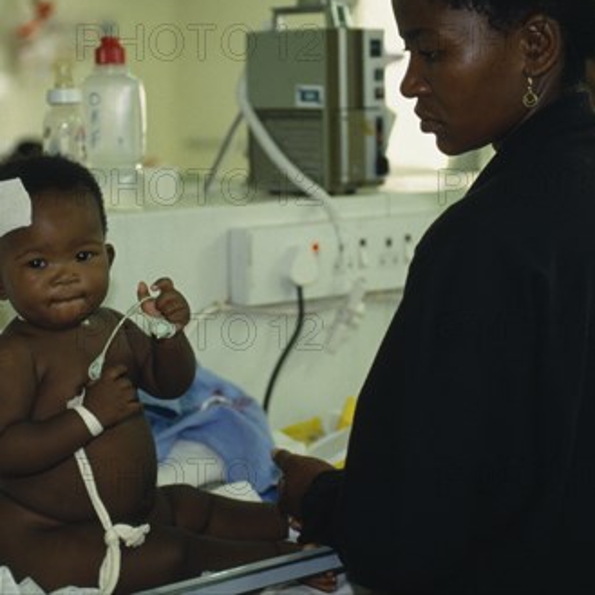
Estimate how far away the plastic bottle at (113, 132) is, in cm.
187.4
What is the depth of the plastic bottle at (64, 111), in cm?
185.6
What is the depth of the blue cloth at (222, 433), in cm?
158.8
